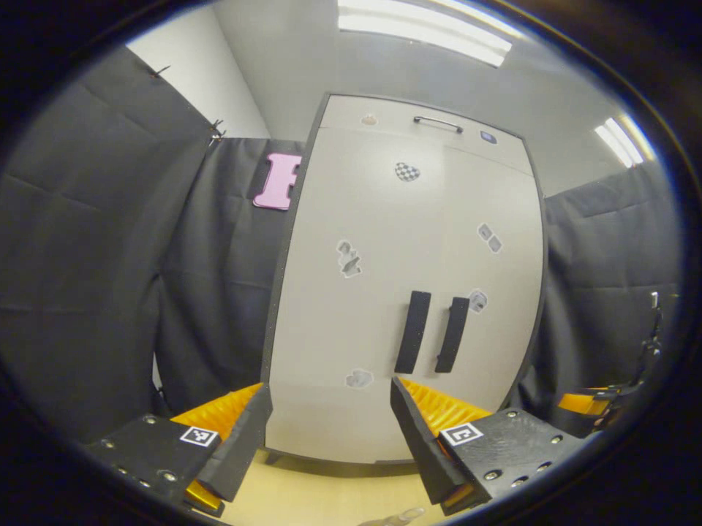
What's the front-to-back distance from the cabinet @ (404, 292) to the point at (249, 98), relative to the camera? Roughly is fine. approximately 112 centimeters
Give me the depth of the point at (147, 204). Roughly is fine. approximately 61 centimeters
From the camera, how far is the point at (234, 345)? Roughly is fine. approximately 77 centimeters
How far is the cabinet @ (404, 292) located from the point at (315, 288)? Roughly is fine. approximately 14 centimeters
What is the distance between the point at (178, 310) and the point at (224, 112), measured point to point? Roughly is fine. approximately 153 centimeters
Which of these two is further from the camera: the point at (178, 310), the point at (391, 292)? the point at (178, 310)
